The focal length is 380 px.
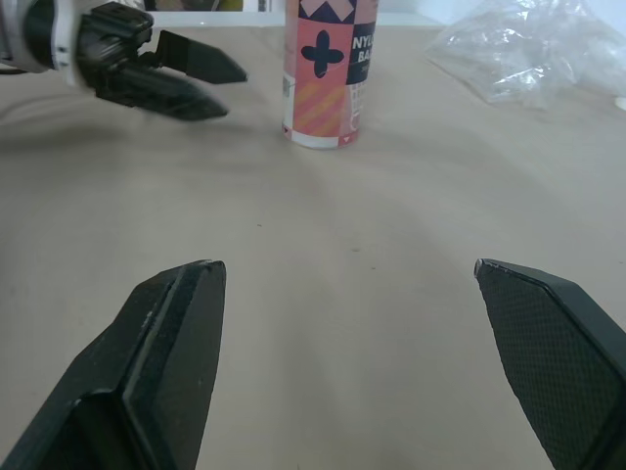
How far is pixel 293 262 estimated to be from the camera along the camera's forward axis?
20.8cm

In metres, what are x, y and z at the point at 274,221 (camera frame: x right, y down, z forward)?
(-0.024, -0.009, 0.233)

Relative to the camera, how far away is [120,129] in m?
0.303

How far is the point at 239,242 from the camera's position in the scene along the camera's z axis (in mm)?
216

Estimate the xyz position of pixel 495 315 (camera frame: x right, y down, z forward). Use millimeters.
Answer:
(44, 19, 93)

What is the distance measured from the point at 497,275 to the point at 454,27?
0.559m

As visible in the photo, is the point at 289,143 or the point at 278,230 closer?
the point at 278,230

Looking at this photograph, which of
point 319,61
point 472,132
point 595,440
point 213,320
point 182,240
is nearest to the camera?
point 595,440

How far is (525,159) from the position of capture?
1.091ft

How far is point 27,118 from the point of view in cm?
30.3

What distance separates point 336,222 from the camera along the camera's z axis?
239mm

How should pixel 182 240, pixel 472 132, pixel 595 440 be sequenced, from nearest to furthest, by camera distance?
pixel 595 440 < pixel 182 240 < pixel 472 132

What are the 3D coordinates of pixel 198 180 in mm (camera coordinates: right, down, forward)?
(-79, -37, 259)

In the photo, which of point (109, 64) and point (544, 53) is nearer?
point (109, 64)

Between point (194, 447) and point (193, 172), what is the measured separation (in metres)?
0.222

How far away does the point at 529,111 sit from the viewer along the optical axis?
0.427m

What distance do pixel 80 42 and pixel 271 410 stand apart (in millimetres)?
252

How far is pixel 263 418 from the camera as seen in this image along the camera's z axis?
0.140 m

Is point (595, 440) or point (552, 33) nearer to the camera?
point (595, 440)

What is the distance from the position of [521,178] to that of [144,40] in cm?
30.5

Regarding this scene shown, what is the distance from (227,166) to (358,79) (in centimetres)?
11.6

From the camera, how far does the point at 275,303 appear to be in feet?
0.609

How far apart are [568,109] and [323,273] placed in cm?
41.6
